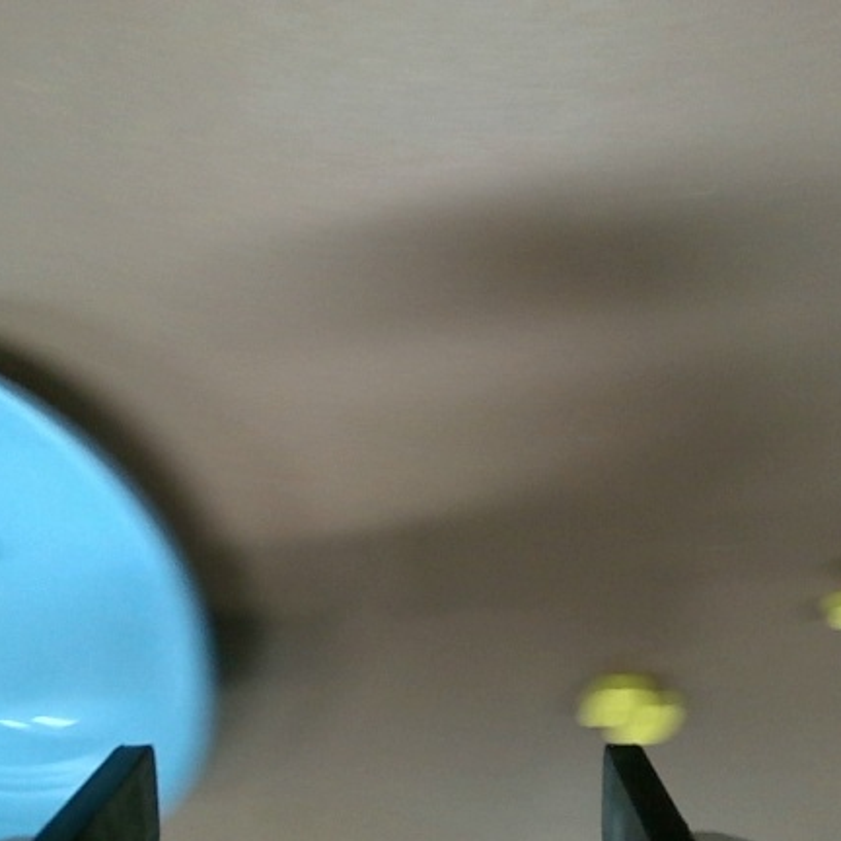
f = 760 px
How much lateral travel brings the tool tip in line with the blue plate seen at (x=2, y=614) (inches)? Left: 5.3 inches.
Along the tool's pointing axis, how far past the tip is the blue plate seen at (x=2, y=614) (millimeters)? Around 89 millimeters.
